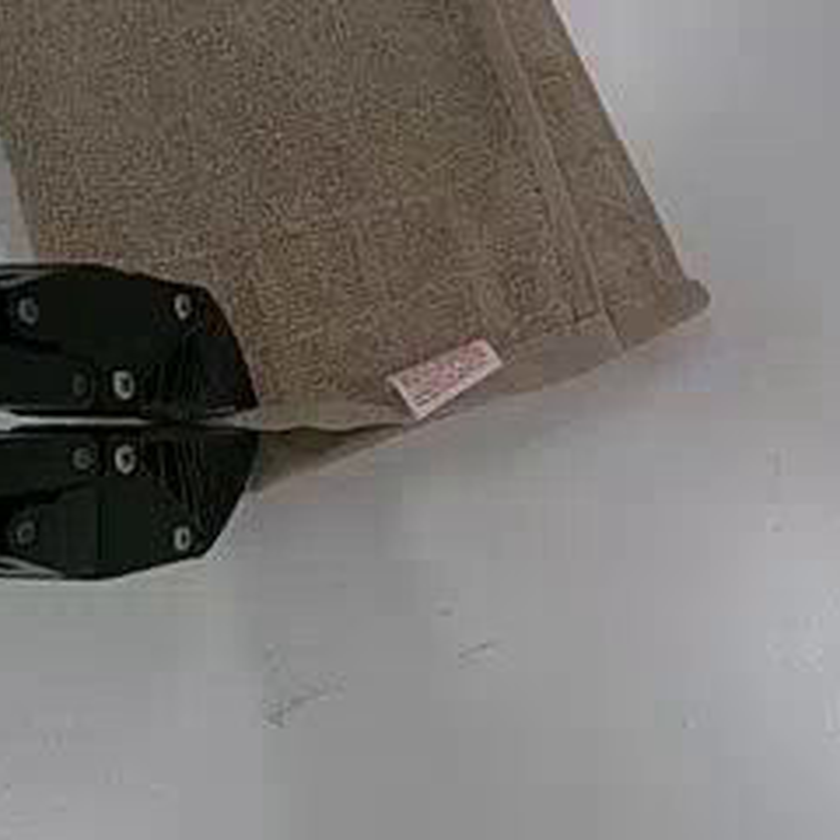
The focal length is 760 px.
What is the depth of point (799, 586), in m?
0.239
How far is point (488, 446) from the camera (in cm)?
22.6
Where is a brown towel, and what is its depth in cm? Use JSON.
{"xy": [344, 159], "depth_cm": 22.9}
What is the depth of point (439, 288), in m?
0.227
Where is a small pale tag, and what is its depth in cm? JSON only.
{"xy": [435, 379], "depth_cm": 21.6}
